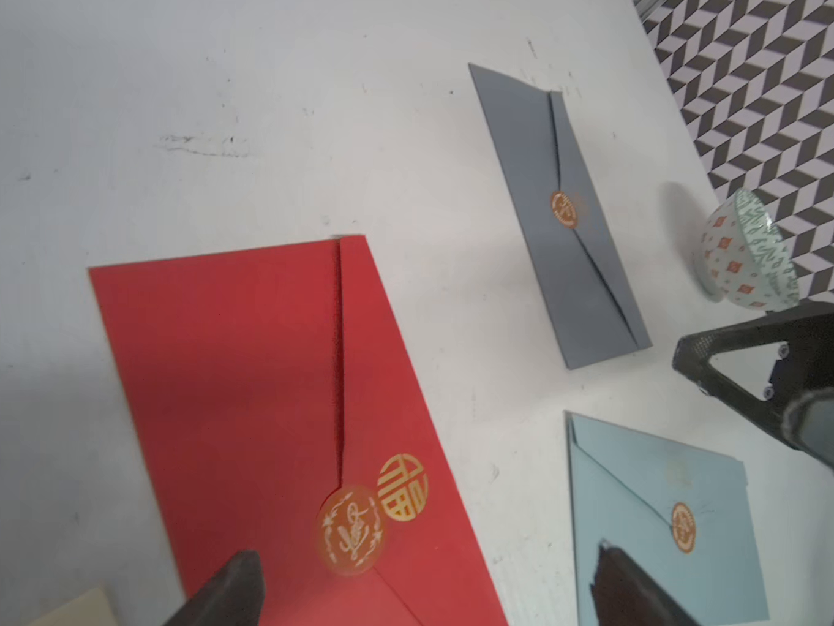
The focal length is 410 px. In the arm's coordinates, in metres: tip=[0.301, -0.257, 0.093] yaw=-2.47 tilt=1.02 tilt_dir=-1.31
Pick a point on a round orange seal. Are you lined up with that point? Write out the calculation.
Round orange seal: at (350, 527)
Spot straight below the gripper: (296, 546)
Error right in the picture ≈ 0.023 m
Error up in the picture ≈ 0.006 m
Picture right, in the arm's axes = (cos(yaw), sin(yaw)) = (cos(-2.47), sin(-2.47)) = (-0.783, -0.622)
Picture up, in the arm's axes = (-sin(yaw), cos(yaw)) = (0.622, -0.783)
Move = error right × picture right + error up × picture up = 0.023 × (-0.783, -0.622) + 0.006 × (0.622, -0.783) = (-0.014, -0.019) m
New position = tip + move = (0.301, -0.257) + (-0.014, -0.019) = (0.287, -0.276) m
Length of the move = √((-0.014)² + (-0.019)²) = 0.024 m
Lined up (within 0.02 m)? 0.024 ≥ 0.02, so no
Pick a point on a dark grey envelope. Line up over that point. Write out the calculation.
Dark grey envelope: at (599, 328)
Spot straight below the gripper: (296, 546)
Error right in the picture ≈ 0.211 m
Error up in the picture ≈ 0.131 m
Picture right, in the arm's axes = (cos(yaw), sin(yaw)) = (cos(-2.47), sin(-2.47)) = (-0.783, -0.622)
Picture up, in the arm's axes = (-sin(yaw), cos(yaw)) = (0.622, -0.783)
Move = error right × picture right + error up × picture up = 0.211 × (-0.783, -0.622) + 0.131 × (0.622, -0.783) = (-0.084, -0.234) m
New position = tip + move = (0.301, -0.257) + (-0.084, -0.234) = (0.217, -0.491) m
Length of the move = √((-0.084)² + (-0.234)²) = 0.249 m
Lined up before moving (within 0.02 m)? 0.249 ≥ 0.02, so no
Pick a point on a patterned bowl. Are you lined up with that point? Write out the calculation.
Patterned bowl: at (742, 261)
Spot straight below the gripper: (296, 546)
Error right in the picture ≈ 0.363 m
Error up in the picture ≈ 0.207 m
Picture right, in the arm's axes = (cos(yaw), sin(yaw)) = (cos(-2.47), sin(-2.47)) = (-0.783, -0.622)
Picture up, in the arm's axes = (-sin(yaw), cos(yaw)) = (0.622, -0.783)
Move = error right × picture right + error up × picture up = 0.363 × (-0.783, -0.622) + 0.207 × (0.622, -0.783) = (-0.155, -0.388) m
New position = tip + move = (0.301, -0.257) + (-0.155, -0.388) = (0.146, -0.645) m
Length of the move = √((-0.155)² + (-0.388)²) = 0.418 m
Lined up (within 0.02 m)? 0.418 ≥ 0.02, so no
